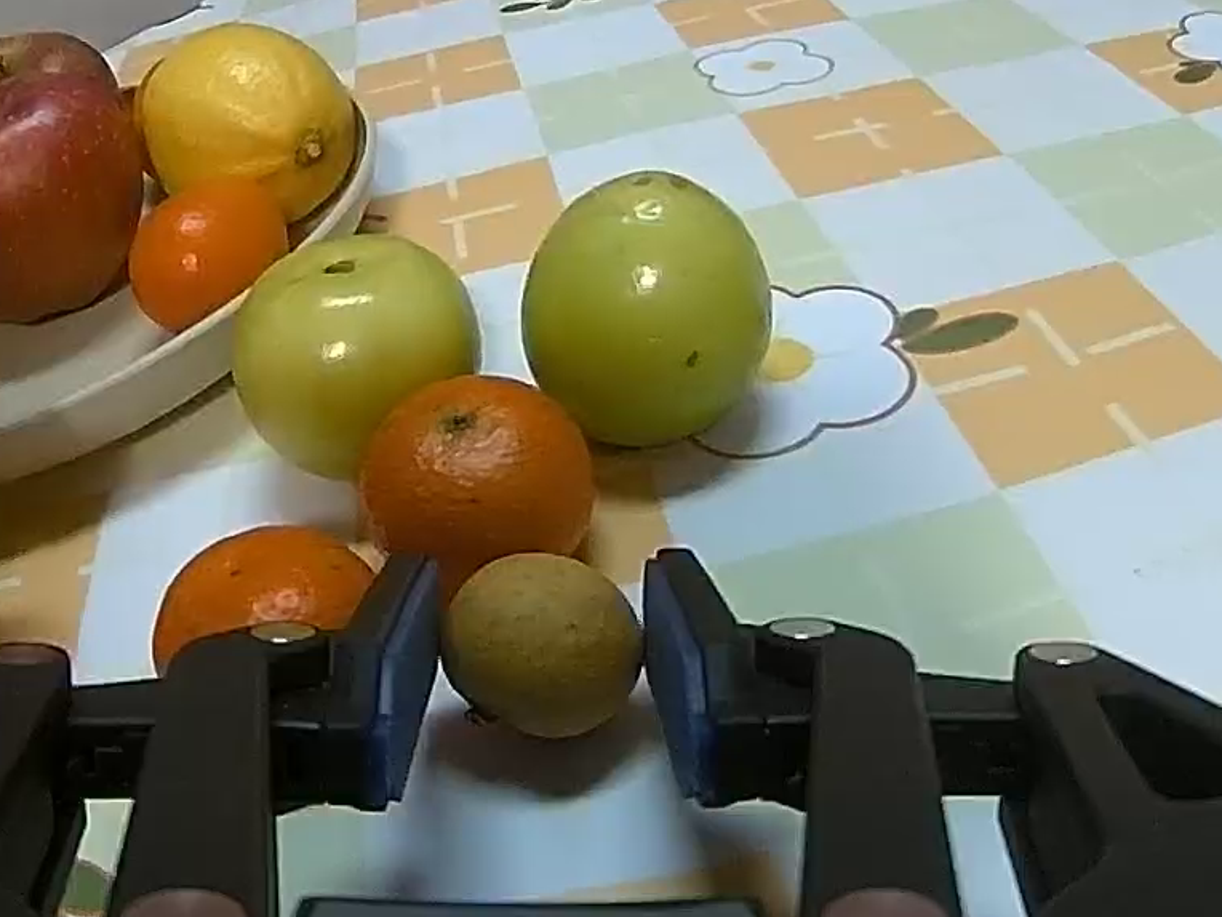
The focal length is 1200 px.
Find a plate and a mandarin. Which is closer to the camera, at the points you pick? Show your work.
Plate: at (93, 391), depth: about 23.3 cm
Mandarin: at (477, 487), depth: about 18.6 cm
Comparison: 18.6 < 23.3
Answer: mandarin
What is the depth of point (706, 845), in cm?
14.9
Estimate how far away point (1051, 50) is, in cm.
33.9
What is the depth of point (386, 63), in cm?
43.1
